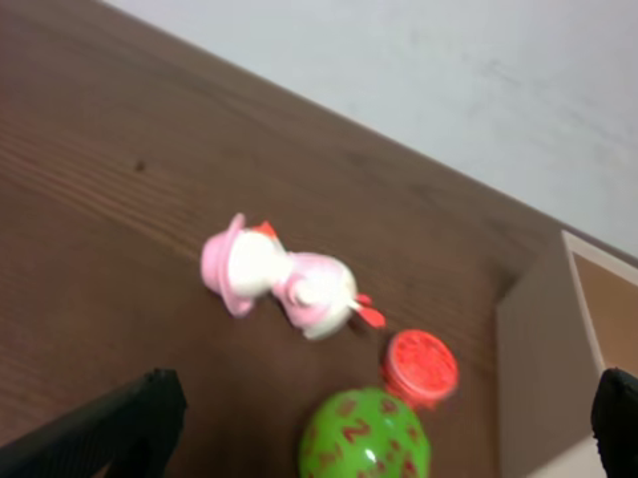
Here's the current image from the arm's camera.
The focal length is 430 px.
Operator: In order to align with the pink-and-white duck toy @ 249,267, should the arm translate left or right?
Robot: left
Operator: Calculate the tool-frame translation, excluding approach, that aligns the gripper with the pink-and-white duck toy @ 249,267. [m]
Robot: 0.083 left; 0.065 down
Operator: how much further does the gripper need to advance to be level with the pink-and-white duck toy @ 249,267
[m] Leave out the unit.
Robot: 0.168
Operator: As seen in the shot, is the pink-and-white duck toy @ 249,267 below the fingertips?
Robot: no
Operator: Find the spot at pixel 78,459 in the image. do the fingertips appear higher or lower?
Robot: higher
